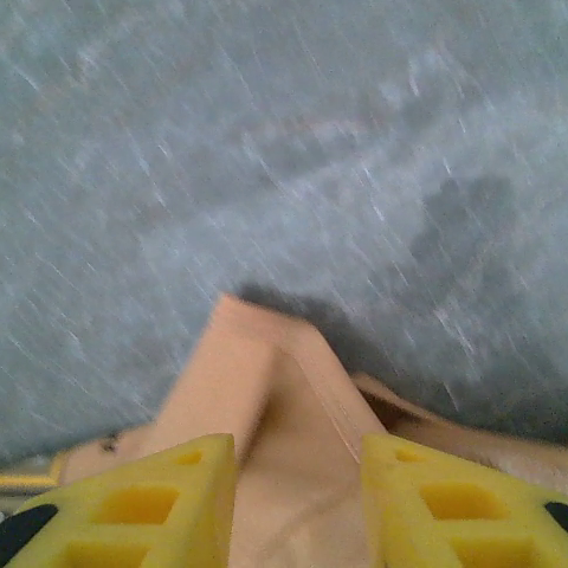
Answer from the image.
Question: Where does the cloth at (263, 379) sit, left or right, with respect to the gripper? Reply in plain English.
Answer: Pretty sure it's left.

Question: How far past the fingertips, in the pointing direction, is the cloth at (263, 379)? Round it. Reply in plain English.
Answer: The cloth at (263, 379) is 7 cm ahead.

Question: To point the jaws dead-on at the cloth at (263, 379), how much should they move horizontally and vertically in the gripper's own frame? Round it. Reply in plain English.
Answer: You'd move 1 cm to the left and 4 cm down.

